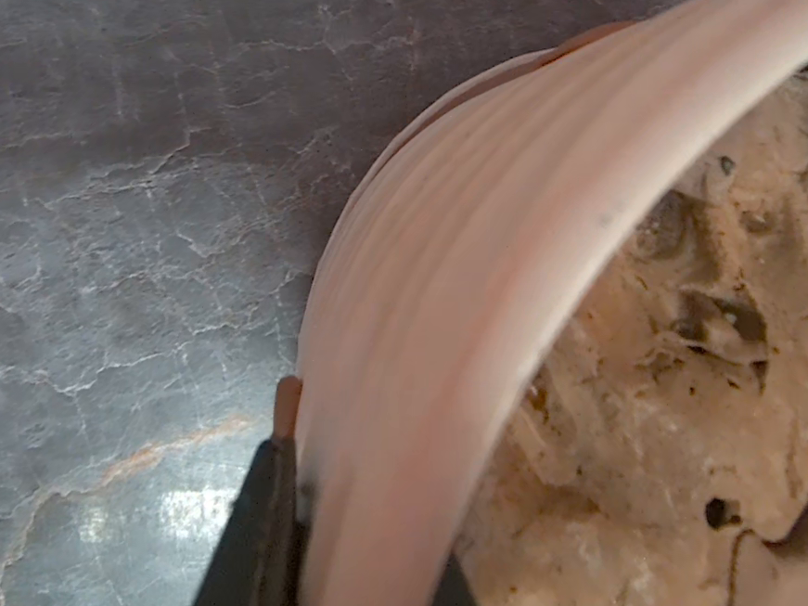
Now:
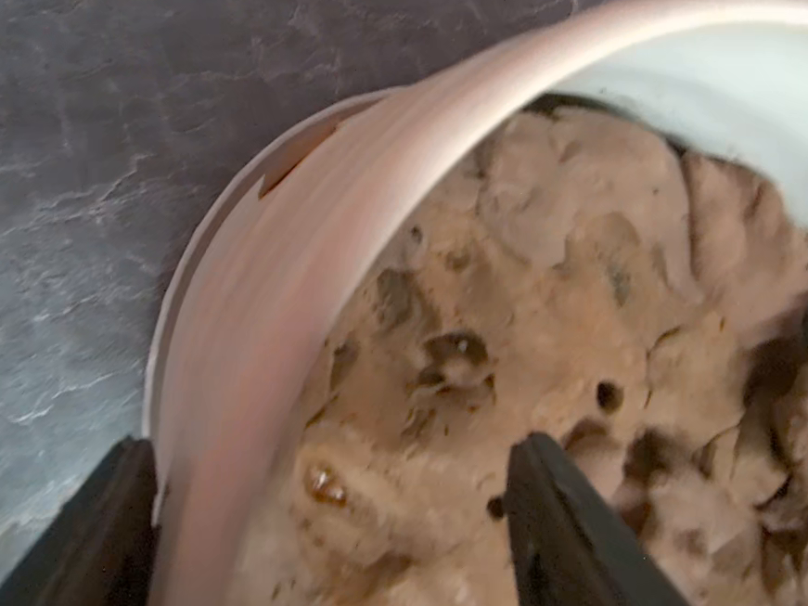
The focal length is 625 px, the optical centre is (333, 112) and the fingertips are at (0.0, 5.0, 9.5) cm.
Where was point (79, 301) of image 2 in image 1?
[126, 275]
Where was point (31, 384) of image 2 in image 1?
[76, 356]
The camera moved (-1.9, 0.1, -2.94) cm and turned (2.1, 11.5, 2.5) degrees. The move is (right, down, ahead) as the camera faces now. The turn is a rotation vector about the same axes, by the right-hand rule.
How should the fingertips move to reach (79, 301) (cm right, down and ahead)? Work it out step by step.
Match in image 1: (126, 275)
Lens distortion: small
Corrected for the turn = (126, 275) rotated by (-2.1, -11.5, -2.5) degrees = (-20, 329)
Parallax in x = -20 − 79 = -99 px
Pixels from centre = -20 − 333 = -353 px
Depth = (focal length × move right − pixels from centre × move ahead) ÷ parallax = (625 × (-1.9) − (-353) × (-2.94)) ÷ (-99) = (-1187.5 − 1037.82) ÷ (-99) = -2225.32 ÷ (-99) = 22.5 cm
Right of the camera ≈ -9.1 cm
Down from the camera ≈ 6.4 cm
Offset = (right, down, depth) − fingertips = (-9.1, 6.4, 22.5) − (0.0, 5.0, 9.5) = (-9.1, 1.4, 13.0) cm
Between the fingers? no
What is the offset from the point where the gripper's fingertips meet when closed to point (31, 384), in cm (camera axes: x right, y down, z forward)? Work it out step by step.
Match in image 1: (76, 356)
Lens distortion: small
Corrected for the turn = (76, 356) rotated by (-2.1, -11.5, -2.5) degrees = (-79, 428)
Parallax in x = -79 − 31 = -110 px
Pixels from centre = -79 − 333 = -412 px
Depth = (focal length × move right − pixels from centre × move ahead) ÷ parallax = (625 × (-1.9) − (-412) × (-2.94)) ÷ (-110) = (-1187.5 − 1211.28) ÷ (-110) = -2398.78 ÷ (-110) = 21.8 cm
Right of the camera ≈ -10.5 cm
Down from the camera ≈ 8.9 cm
Offset = (right, down, depth) − fingertips = (-10.5, 8.9, 21.8) − (0.0, 5.0, 9.5) = (-10.5, 3.9, 12.3) cm
Between the fingers? no
